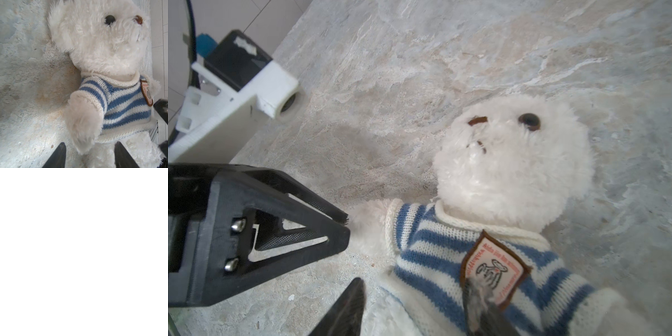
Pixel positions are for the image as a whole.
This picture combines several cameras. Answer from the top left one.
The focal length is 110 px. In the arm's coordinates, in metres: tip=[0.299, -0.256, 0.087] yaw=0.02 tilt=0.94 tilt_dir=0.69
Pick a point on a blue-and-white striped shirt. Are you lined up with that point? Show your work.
Blue-and-white striped shirt: pixel (122, 101)
Where the gripper would land if it went straight down: (87, 147)
Error right in the picture: about 0.057 m
Error up in the picture: about 0.036 m
Picture right, in the arm's axes = (cos(yaw), sin(yaw)) = (cos(0.02), sin(0.02)) = (1.000, 0.020)
Picture up, in the arm's axes = (-sin(yaw), cos(yaw)) = (-0.020, 1.000)
Move = error right * picture right + error up * picture up = 0.057 * (1.000, 0.020) + 0.036 * (-0.020, 1.000) = (0.056, 0.037) m
Goal = tip + move = (0.299, -0.256) + (0.056, 0.037) = (0.355, -0.219) m
Distance to move = sqrt(0.056^2 + 0.037^2) = 0.067 m
Lined up (within 0.02 m)? 0.067 >= 0.02, so no
